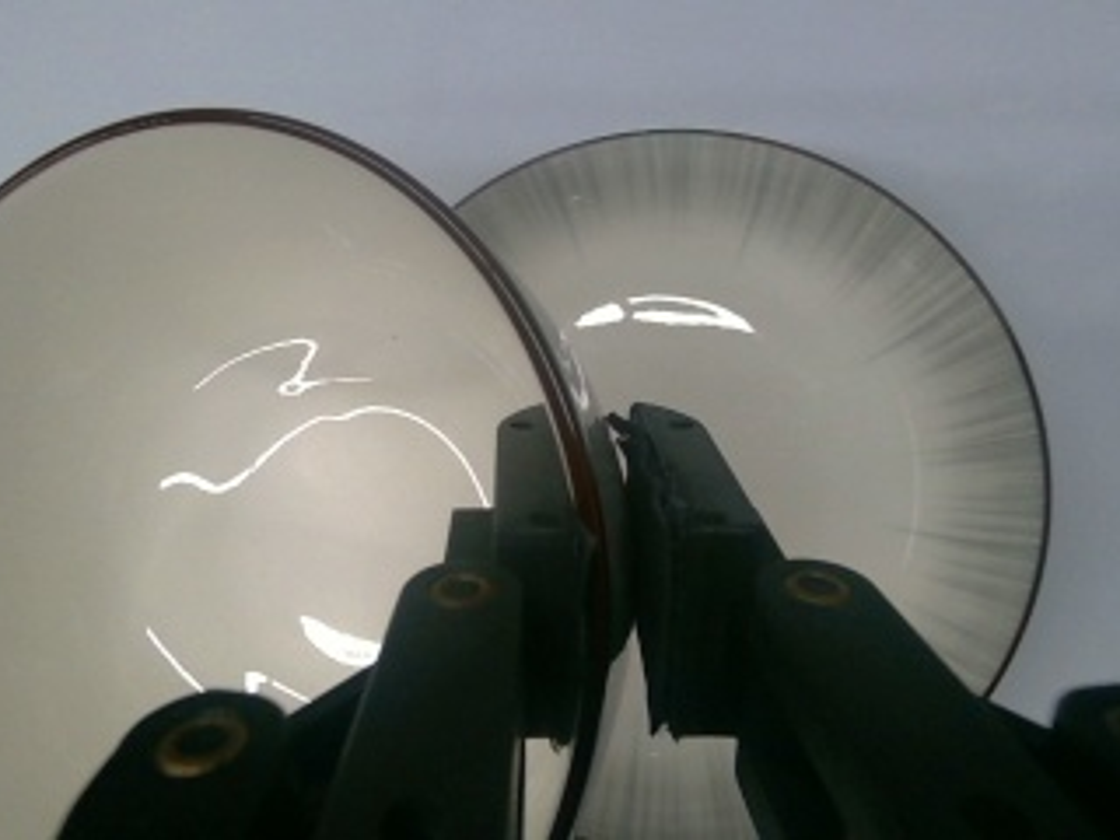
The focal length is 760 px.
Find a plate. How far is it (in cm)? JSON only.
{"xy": [761, 302], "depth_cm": 20.9}
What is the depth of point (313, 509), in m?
0.16
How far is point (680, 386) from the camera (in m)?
0.22
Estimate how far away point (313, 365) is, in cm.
14.5
